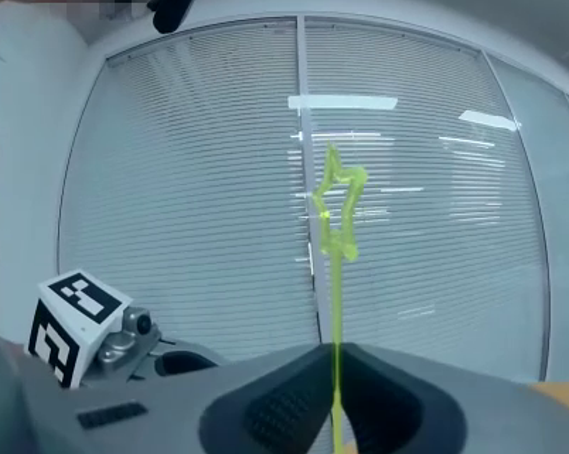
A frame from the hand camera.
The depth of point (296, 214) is 66.7 cm.
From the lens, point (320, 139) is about 70.3 cm away.
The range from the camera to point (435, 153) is 66.6 cm.
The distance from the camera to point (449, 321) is 57.0 cm.
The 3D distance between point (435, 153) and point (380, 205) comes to 33.4 cm.
